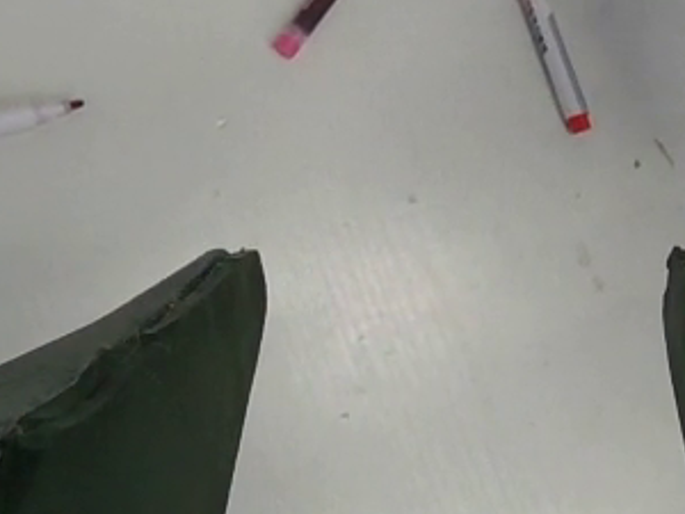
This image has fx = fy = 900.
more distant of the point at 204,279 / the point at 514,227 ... the point at 514,227
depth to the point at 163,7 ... 35 cm
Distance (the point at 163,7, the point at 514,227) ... 17 cm
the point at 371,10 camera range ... 37 cm
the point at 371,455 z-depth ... 35 cm
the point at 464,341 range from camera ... 37 cm
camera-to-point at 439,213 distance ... 37 cm
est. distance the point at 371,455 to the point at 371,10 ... 18 cm
